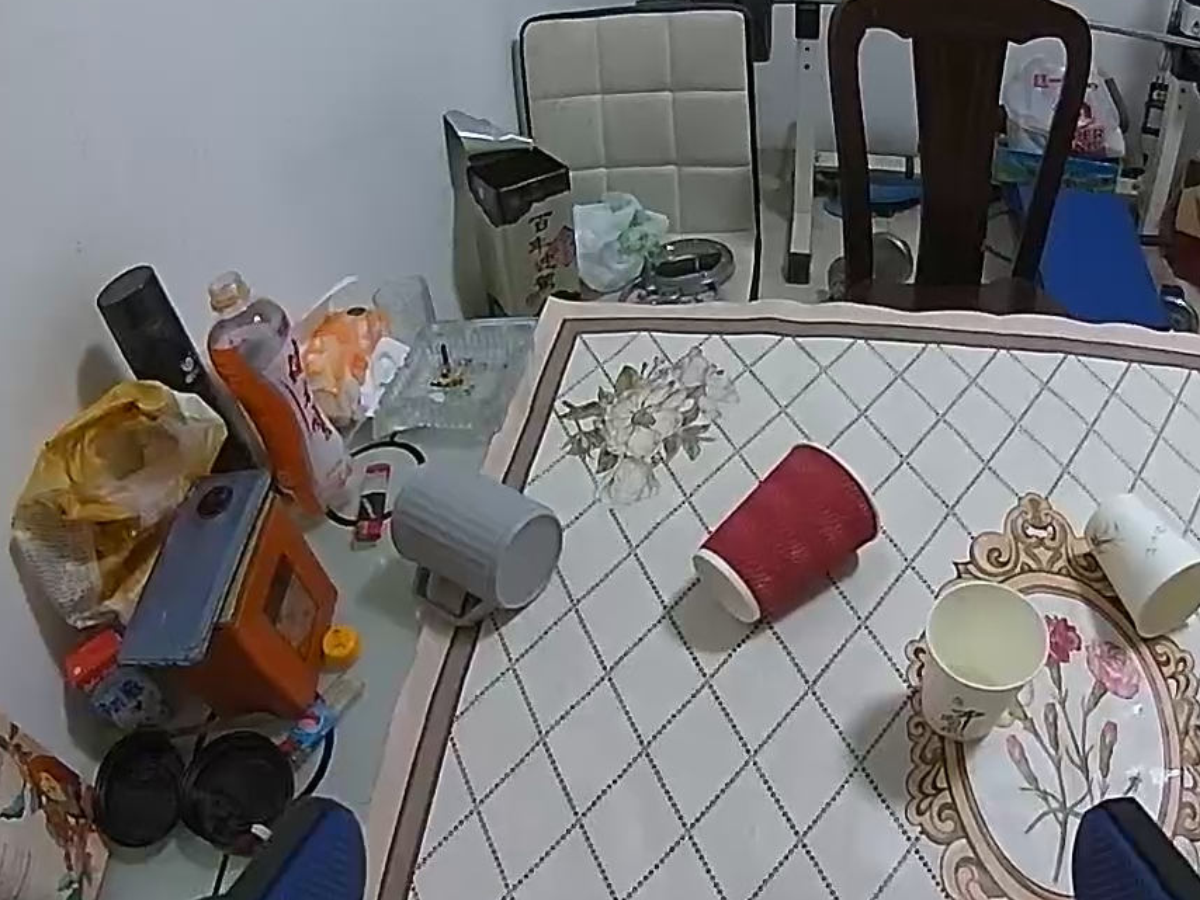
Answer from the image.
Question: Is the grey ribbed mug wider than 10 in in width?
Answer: No

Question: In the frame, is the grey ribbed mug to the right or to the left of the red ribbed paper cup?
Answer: Left

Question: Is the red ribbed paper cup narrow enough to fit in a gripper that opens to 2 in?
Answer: No

